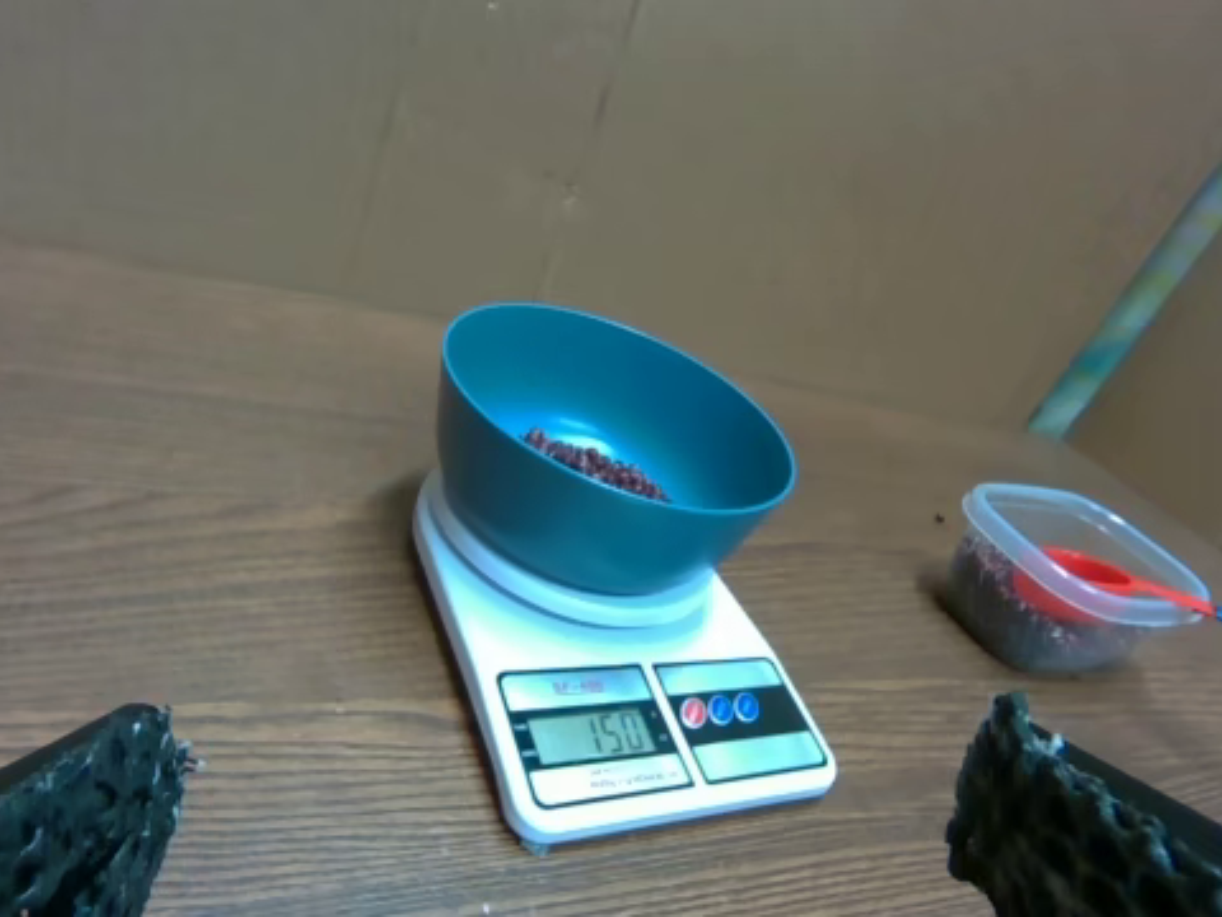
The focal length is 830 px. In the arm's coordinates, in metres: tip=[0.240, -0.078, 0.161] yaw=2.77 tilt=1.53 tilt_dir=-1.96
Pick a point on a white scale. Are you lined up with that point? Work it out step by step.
White scale: at (645, 722)
Spot straight below the gripper: below the image
Error right in the image ~ 0.085 m
Error up in the image ~ 0.170 m
Image right, in the arm's axes = (cos(yaw), sin(yaw)) = (cos(2.77), sin(2.77)) = (-0.932, 0.363)
Image up, in the arm's axes = (-sin(yaw), cos(yaw)) = (-0.363, -0.932)
Move = error right * image right + error up * image up = 0.085 * (-0.932, 0.363) + 0.170 * (-0.363, -0.932) = (-0.141, -0.128) m
New position = tip + move = (0.240, -0.078) + (-0.141, -0.128) = (0.099, -0.206) m
Distance to move = sqrt((-0.141)**2 + (-0.128)**2) = 0.190 m
Lined up (within 0.02 m)? 0.190 >= 0.02, so no
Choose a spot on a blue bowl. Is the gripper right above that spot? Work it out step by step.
Blue bowl: at (556, 370)
Spot straight below the gripper: below the image
Error right in the image ~ 0.019 m
Error up in the image ~ 0.341 m
Image right, in the arm's axes = (cos(yaw), sin(yaw)) = (cos(2.77), sin(2.77)) = (-0.932, 0.363)
Image up, in the arm's axes = (-sin(yaw), cos(yaw)) = (-0.363, -0.932)
Move = error right * image right + error up * image up = 0.019 * (-0.932, 0.363) + 0.341 * (-0.363, -0.932) = (-0.141, -0.311) m
New position = tip + move = (0.240, -0.078) + (-0.141, -0.311) = (0.099, -0.389) m
Distance to move = sqrt((-0.141)**2 + (-0.311)**2) = 0.341 m
Lined up (within 0.02 m)? 0.341 >= 0.02, so no
